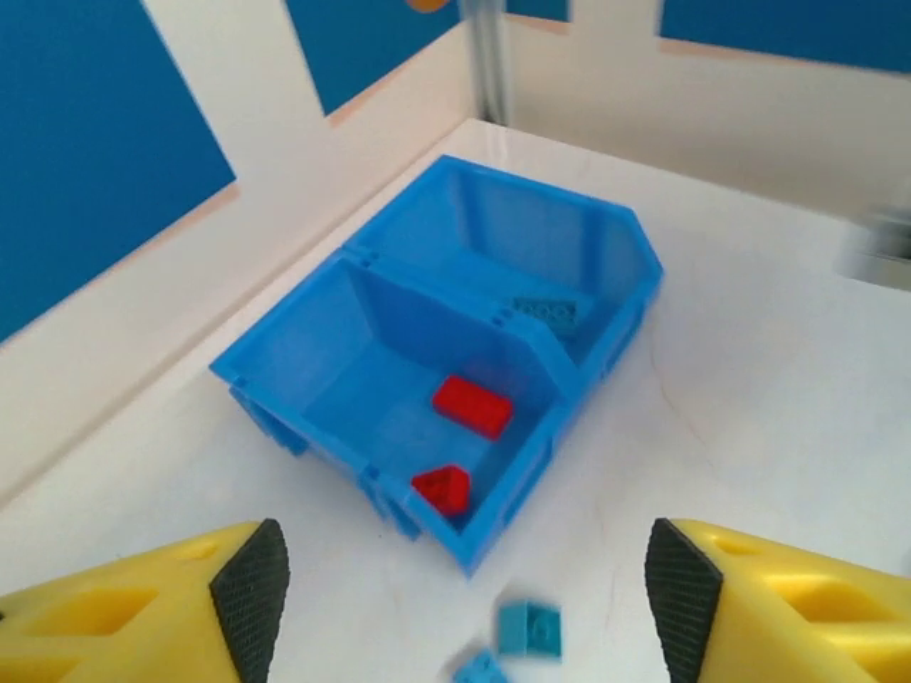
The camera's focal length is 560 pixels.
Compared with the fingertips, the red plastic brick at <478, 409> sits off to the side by 15 mm right.
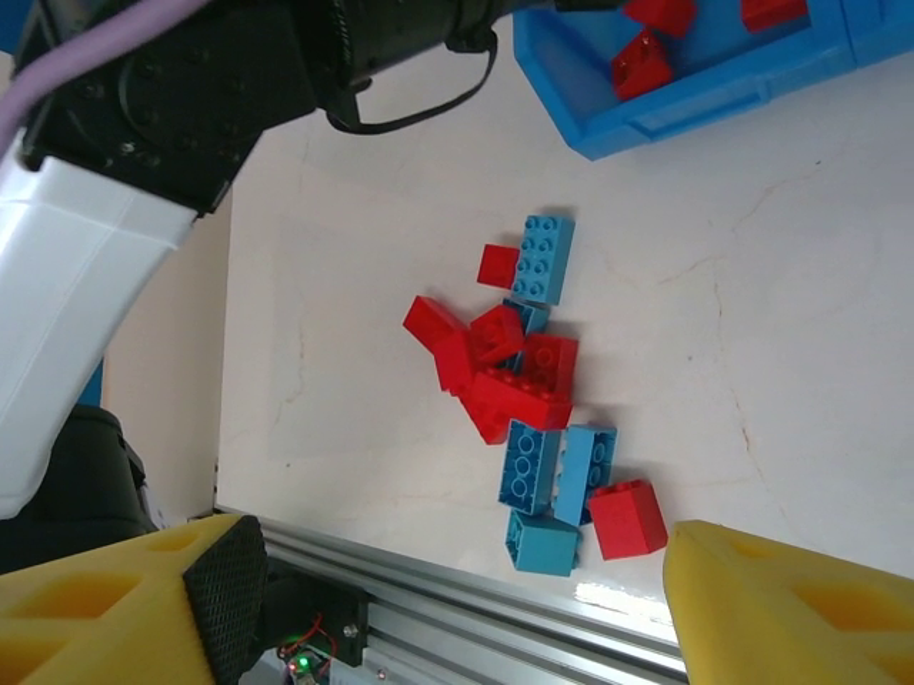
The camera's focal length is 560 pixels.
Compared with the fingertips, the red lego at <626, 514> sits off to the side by 101 mm right.
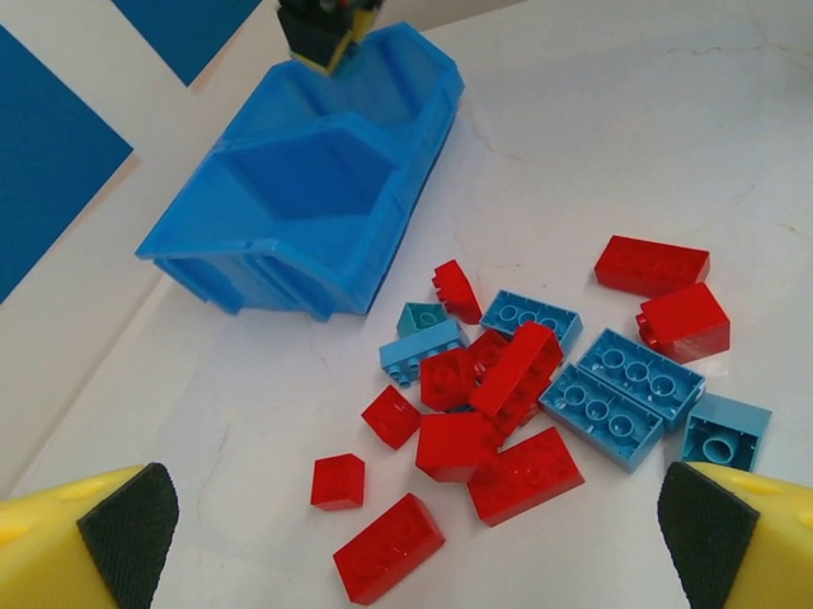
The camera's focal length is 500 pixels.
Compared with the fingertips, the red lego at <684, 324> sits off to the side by 156 mm right.
